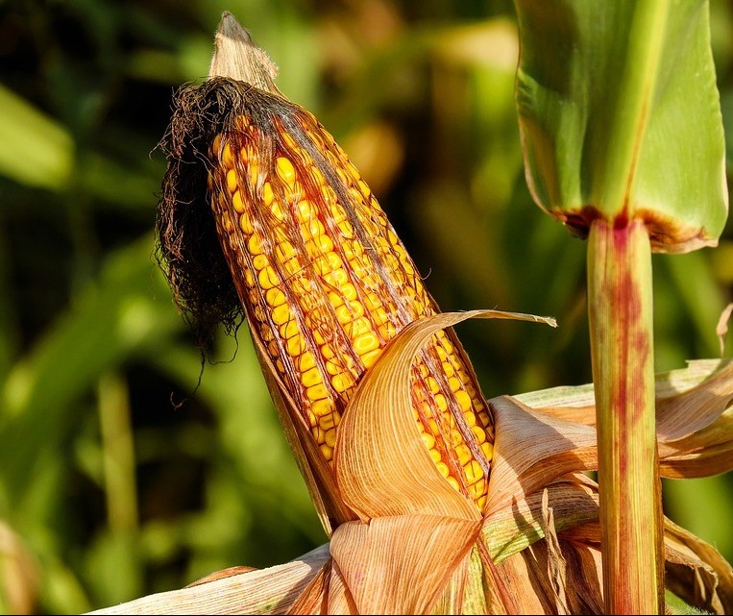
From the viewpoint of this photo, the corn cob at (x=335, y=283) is 48cm away.
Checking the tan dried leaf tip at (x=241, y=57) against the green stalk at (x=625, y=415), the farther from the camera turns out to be the tan dried leaf tip.
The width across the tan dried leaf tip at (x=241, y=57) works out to 2cm.
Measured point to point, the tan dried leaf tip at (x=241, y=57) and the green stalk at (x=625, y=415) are 19cm apart.
